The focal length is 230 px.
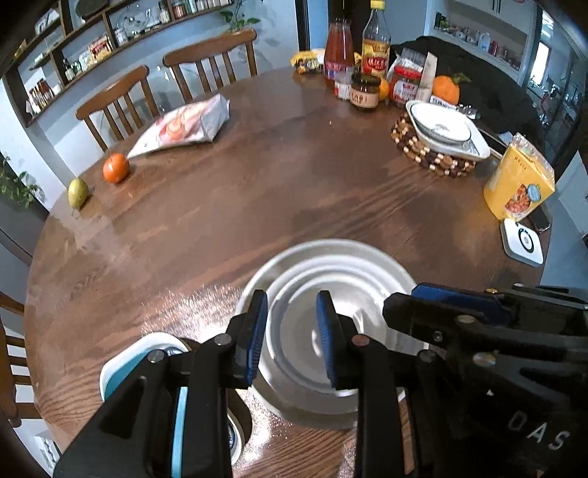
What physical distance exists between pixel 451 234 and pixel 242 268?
0.845 feet

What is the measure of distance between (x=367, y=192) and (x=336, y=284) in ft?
0.53

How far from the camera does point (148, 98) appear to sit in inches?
30.57

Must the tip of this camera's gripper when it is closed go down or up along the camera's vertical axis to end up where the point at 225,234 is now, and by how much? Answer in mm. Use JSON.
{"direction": "up", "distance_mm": 42}

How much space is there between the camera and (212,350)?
2.78 inches

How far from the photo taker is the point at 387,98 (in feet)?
1.32

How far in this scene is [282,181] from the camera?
0.970ft

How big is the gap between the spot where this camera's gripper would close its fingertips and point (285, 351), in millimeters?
42

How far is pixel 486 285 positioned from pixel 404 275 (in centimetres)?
15.8

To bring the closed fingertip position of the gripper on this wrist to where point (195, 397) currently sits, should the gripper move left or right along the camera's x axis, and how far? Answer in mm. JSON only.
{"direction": "left", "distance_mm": 29}

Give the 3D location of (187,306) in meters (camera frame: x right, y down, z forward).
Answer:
(-0.116, 0.071, 0.216)

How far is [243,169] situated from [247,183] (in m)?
0.03

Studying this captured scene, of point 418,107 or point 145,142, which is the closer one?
point 418,107

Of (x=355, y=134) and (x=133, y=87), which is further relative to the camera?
(x=133, y=87)

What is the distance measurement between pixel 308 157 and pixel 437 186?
199mm

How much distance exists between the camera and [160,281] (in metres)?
0.23

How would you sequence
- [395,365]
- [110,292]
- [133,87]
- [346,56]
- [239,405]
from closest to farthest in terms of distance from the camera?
[395,365] → [239,405] → [110,292] → [346,56] → [133,87]

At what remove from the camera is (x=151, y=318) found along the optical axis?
0.688 feet

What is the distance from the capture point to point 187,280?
232mm

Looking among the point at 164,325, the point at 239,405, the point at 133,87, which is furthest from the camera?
the point at 133,87

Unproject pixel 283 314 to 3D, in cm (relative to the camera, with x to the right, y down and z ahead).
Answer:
(-0.8, 5.1, 14.7)

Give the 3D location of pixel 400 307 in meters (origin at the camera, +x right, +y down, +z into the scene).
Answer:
(0.049, 0.032, 0.095)

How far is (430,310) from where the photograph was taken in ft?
0.26

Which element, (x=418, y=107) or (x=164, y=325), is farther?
(x=418, y=107)

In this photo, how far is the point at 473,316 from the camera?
6.1 centimetres

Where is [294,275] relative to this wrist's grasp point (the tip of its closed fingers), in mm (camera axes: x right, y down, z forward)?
(-1, -9, 33)

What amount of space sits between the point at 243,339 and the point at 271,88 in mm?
583
